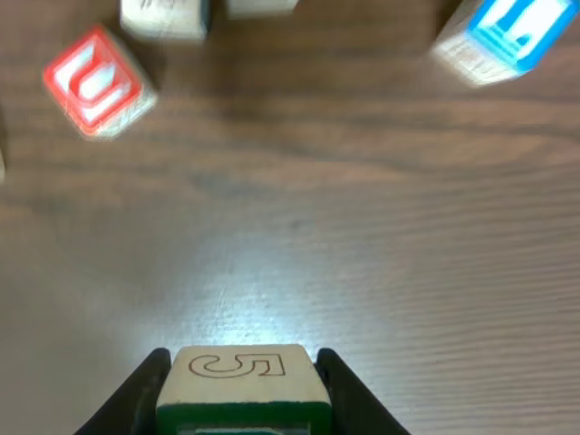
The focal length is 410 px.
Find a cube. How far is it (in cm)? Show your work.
Location: (95, 80)
Edge pixels: (66, 112), (132, 61)
Apparent size = sqrt((132 - 66)^2 + (112 - 61)^2) = 83 px
True size: about 3.3 cm
Distance = focal length * true size / apparent size = 410 * 3.3 / 83 = 16.3 cm
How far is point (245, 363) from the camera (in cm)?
8.6
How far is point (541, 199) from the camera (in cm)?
19.4
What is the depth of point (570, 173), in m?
0.19
